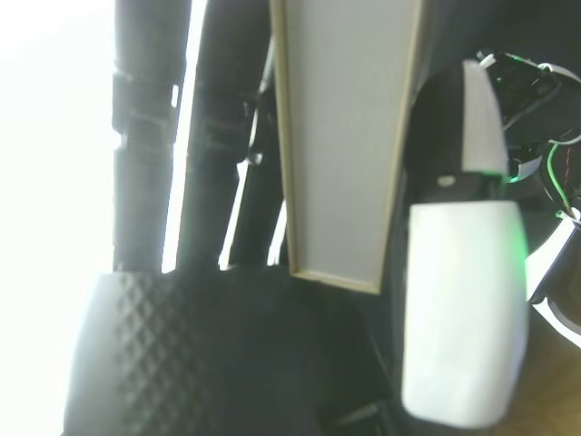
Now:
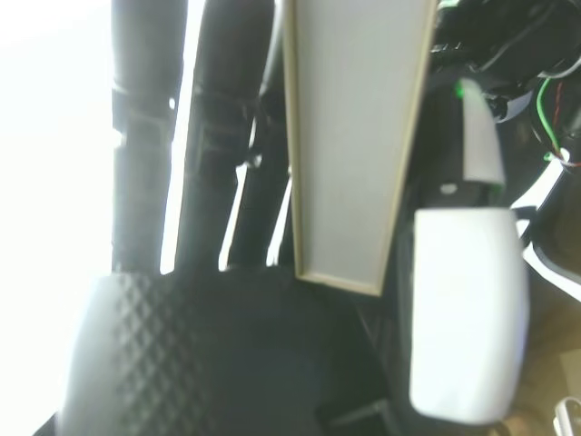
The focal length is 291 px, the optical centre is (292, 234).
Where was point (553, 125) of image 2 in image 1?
[564, 186]
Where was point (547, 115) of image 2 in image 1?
[558, 177]
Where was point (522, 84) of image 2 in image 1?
[532, 148]
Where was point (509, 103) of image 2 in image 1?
[520, 165]
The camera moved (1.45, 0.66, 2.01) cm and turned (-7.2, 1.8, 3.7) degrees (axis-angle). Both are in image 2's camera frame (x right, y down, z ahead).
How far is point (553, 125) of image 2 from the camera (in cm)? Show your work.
Same point in image 1: (564, 186)
Lens distortion: too large to triangulate
Depth ≈ 42.0 cm
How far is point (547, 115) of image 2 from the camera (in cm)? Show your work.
Same point in image 1: (558, 177)
Lens distortion: too large to triangulate
Depth ≈ 42.0 cm
